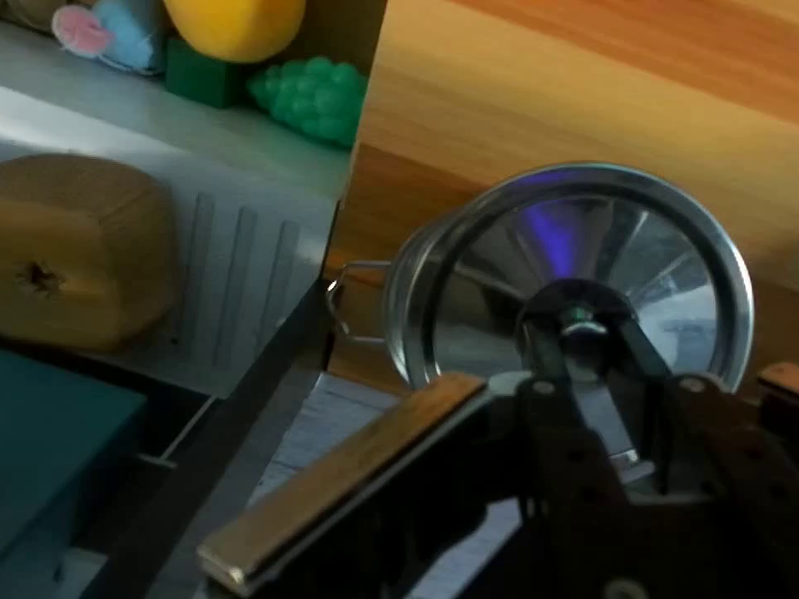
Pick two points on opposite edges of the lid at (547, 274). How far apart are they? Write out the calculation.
Physical size ≈ 9.8 cm
Opposite edges: (414, 273), (748, 277)
Size in the image = √((748 − 414)² + (277 − 273)²) = 334 px
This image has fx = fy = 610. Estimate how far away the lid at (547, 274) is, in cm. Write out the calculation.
Depth = focal length × physical size / size in the image = 610 × 9.8 / 334 = 17.9 cm
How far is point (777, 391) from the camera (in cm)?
12.5
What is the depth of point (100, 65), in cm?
31.7
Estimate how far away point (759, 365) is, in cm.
28.1
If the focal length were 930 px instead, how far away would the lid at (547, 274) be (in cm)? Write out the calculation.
Depth = focal length × physical size / size in the image = 930 × 9.8 / 334 = 27.3 cm
